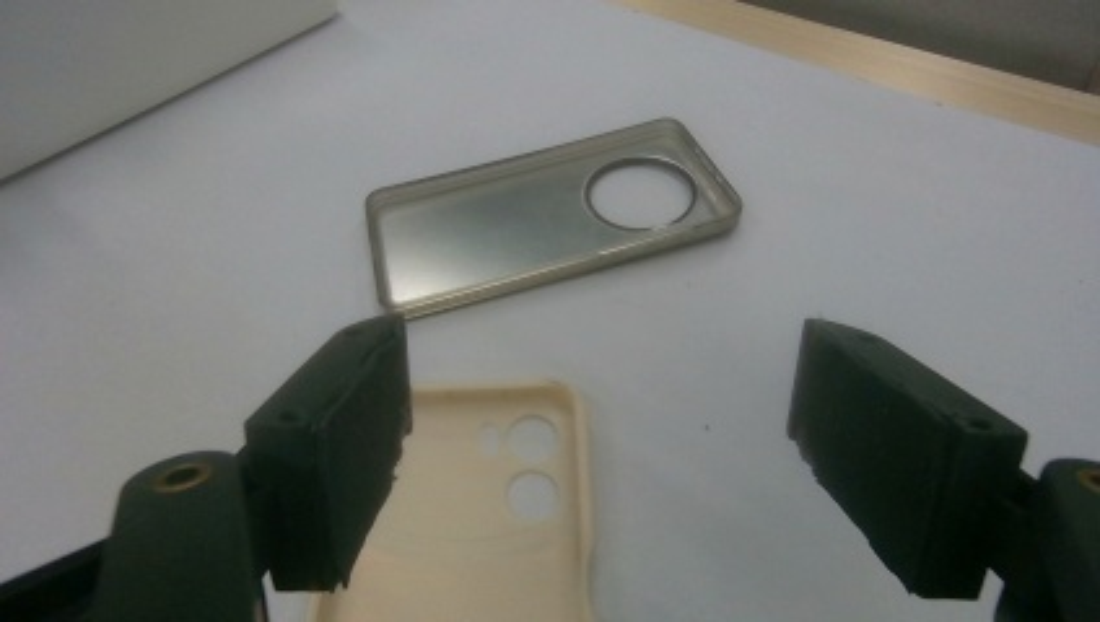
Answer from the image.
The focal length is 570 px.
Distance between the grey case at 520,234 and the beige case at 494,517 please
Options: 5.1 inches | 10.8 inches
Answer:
5.1 inches
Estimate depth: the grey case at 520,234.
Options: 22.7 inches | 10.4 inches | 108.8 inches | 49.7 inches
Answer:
10.4 inches
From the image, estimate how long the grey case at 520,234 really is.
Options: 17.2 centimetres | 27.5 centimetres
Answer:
17.2 centimetres
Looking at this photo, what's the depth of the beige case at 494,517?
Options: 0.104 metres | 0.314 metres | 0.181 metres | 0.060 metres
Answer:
0.181 metres
